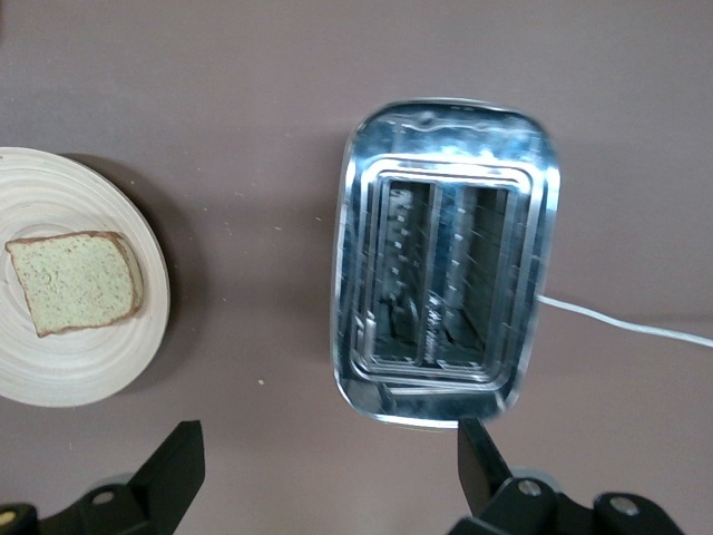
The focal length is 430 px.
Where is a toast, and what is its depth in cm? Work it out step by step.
Pixel: (72, 281)
Endpoints: (22, 289), (139, 269)
Size in pixels = √((139 − 22)² + (289 − 269)²) = 119 px
Real size ≈ 14.7 cm
Distance from the camera = focal length × real size / size in pixels = 430 × 14.7 / 119 = 53.1 cm
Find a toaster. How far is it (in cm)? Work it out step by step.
Pixel: (446, 255)
Endpoints: (436, 100), (526, 370)
Size in pixels = √((526 − 436)² + (370 − 100)²) = 285 px
Real size ≈ 21.5 cm
Distance from the camera = focal length × real size / size in pixels = 430 × 21.5 / 285 = 32.4 cm
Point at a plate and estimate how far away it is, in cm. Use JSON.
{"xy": [68, 357], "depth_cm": 53.1}
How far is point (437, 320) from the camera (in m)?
0.33
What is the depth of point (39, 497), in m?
0.59
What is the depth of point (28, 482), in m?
0.59
